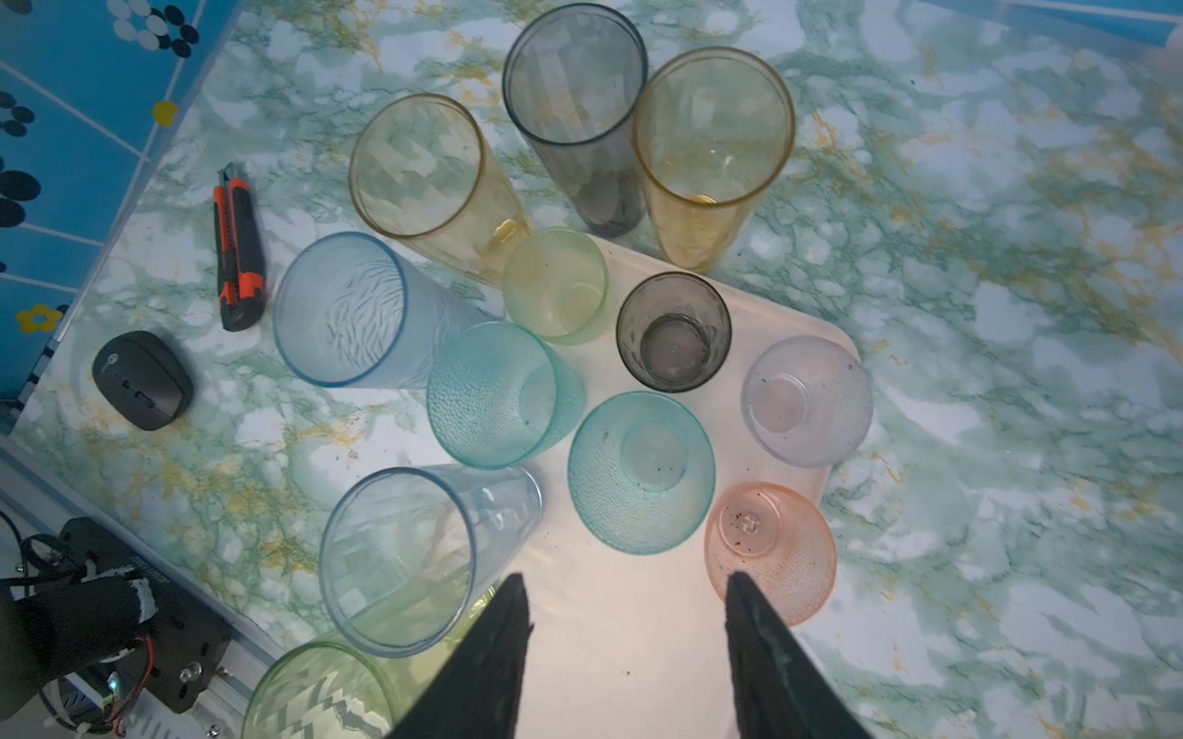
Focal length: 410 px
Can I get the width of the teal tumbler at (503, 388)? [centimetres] approximately 8.2 cm
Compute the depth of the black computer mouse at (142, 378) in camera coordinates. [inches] approximately 14.9 in
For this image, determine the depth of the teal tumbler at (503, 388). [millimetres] approximately 235 mm
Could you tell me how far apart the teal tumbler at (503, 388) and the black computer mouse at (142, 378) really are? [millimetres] approximately 400 mm
